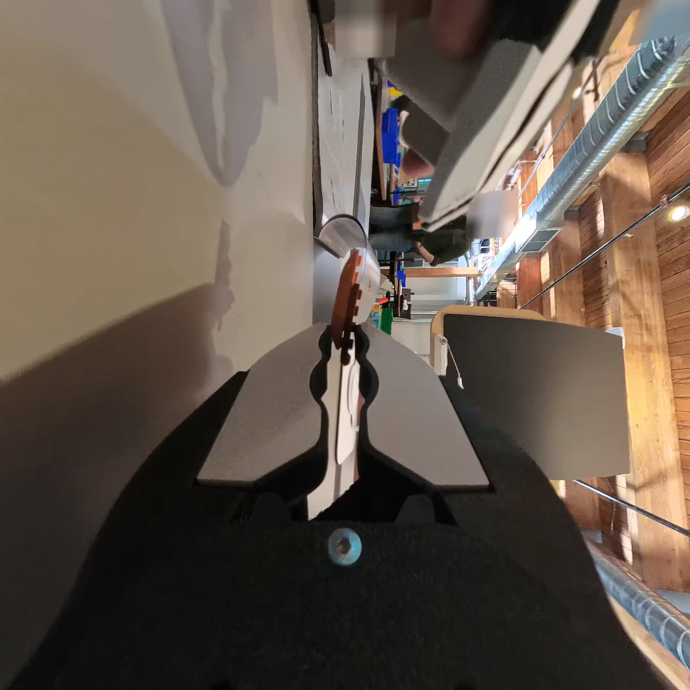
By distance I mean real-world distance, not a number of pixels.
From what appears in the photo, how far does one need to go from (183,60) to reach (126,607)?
177 mm

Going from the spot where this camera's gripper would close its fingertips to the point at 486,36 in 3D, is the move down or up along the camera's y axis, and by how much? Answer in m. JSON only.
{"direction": "up", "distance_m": 0.095}

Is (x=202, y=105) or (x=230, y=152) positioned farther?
(x=230, y=152)

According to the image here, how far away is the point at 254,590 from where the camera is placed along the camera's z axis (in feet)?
0.146

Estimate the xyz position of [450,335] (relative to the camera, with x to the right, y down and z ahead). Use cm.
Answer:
(19.6, -1.8, 53.5)

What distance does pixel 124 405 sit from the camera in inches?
3.87

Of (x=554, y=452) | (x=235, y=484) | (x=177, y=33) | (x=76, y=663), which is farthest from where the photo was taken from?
(x=554, y=452)

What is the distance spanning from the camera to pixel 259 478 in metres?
0.064

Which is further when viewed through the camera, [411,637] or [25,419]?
[25,419]

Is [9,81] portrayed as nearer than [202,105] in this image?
Yes

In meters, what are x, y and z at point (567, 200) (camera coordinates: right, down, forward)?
(2.603, -1.687, 3.384)

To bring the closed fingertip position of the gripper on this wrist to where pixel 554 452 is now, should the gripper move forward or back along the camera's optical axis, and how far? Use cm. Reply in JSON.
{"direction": "forward", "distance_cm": 37.9}

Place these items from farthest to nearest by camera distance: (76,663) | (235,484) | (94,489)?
1. (94,489)
2. (235,484)
3. (76,663)

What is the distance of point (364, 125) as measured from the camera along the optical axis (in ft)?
1.902

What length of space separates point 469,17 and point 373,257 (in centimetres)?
25.7

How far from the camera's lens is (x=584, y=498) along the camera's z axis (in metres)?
3.759

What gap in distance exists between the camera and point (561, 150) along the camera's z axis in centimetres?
449.2

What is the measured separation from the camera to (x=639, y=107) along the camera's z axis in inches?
90.09

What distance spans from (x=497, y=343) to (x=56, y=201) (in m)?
0.586

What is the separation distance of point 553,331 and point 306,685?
2.188 ft

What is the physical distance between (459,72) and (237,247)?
12.3 cm

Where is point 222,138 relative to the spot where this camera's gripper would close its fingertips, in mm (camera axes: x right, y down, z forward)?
(-61, -95, 0)

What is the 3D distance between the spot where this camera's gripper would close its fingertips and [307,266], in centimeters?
15.0

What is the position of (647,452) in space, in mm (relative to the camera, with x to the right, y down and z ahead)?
(2839, 1009, 2714)

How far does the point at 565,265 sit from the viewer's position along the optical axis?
4.297 metres

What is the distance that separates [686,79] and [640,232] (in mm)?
1352

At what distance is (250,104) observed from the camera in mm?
169
